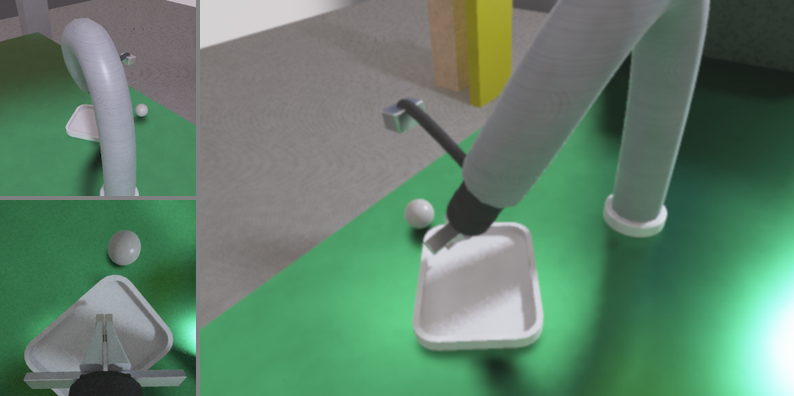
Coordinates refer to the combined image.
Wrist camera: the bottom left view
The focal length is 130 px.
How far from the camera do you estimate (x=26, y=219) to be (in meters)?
0.183

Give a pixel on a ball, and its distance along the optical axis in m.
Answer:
(124, 247), 0.144 m

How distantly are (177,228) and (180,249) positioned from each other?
30 millimetres

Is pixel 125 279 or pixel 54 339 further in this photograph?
pixel 54 339

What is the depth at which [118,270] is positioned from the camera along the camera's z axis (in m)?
0.189

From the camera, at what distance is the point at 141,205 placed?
0.177 meters

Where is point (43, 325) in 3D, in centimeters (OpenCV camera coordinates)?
(-8.4, 4.3, 20.1)

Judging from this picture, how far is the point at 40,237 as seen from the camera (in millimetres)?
185

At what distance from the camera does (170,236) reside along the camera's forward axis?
0.595ft

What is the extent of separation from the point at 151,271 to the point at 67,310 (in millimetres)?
139

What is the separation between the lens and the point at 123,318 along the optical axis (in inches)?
7.66

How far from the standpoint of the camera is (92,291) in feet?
0.581

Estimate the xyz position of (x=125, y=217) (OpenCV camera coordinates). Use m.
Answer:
(0.040, -0.116, 0.179)

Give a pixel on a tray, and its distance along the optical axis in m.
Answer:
(81, 327), 0.197 m

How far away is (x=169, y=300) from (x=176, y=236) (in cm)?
9.5

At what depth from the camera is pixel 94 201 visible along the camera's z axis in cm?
17.8

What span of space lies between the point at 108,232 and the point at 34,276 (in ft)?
0.413
